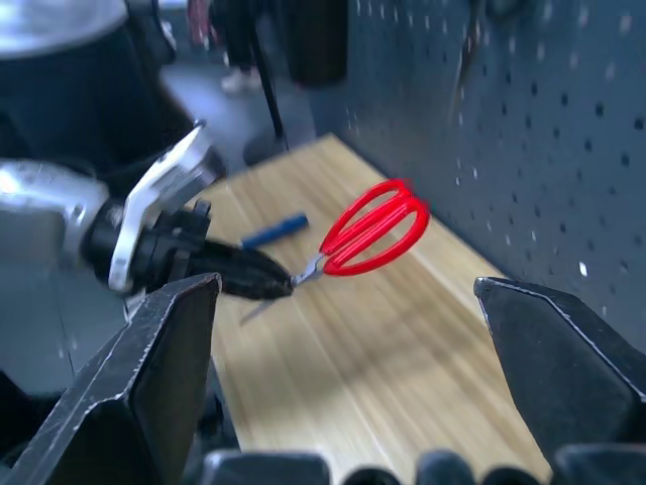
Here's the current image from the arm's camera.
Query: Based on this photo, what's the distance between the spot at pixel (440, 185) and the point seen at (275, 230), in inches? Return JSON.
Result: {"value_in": 7.9}
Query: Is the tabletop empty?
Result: No, a blue object is lying on it.
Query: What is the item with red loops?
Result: It is a pair of scissors.
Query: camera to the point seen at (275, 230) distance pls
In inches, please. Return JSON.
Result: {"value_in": 18.7}
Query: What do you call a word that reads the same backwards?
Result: A palindrome
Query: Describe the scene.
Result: A robot arm's gripper holds a pair of scissors by the blades above a light wooden tabletop, where a blue object also lies. A dark perforated panel stands along the right side, and the background is blurry. Dark gripper jaws frame the view in the foreground.
